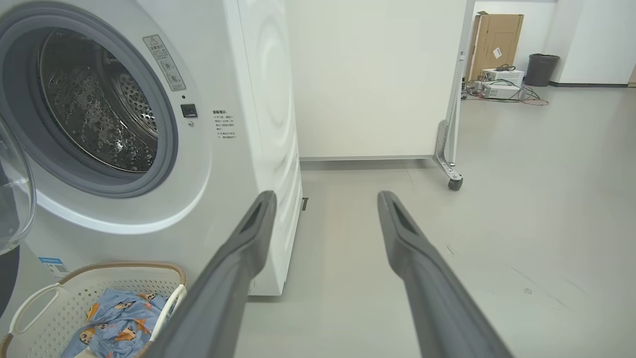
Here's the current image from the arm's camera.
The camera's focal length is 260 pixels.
Out of the dark bin at (541, 68) and the basket at (37, 302), closest to the camera is the basket.
Out of the panel at (375, 70) and the cardboard box at (497, 37), closest to the camera is the panel.
Out of the surface at (190, 37) and the surface at (180, 106), closest to the camera is the surface at (190, 37).
Out of the surface at (96, 320) and the surface at (597, 93), closest to the camera is the surface at (96, 320).
Out of the surface at (256, 165) and the surface at (565, 89), closest to the camera is the surface at (256, 165).
From where the picture was taken, the surface at (560, 63) is about 232.1cm away.
The panel at (375, 70) and the surface at (565, 89) sit about 257.2cm from each other.
